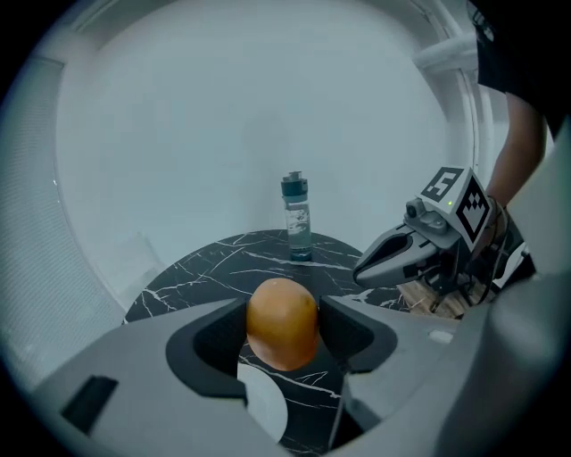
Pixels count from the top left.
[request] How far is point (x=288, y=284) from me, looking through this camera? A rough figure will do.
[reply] 0.11 m
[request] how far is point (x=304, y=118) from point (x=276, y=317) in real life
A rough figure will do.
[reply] 0.79 m
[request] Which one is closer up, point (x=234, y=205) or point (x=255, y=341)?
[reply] point (x=255, y=341)
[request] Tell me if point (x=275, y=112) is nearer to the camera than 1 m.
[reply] yep
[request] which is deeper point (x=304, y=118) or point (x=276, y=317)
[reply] point (x=304, y=118)
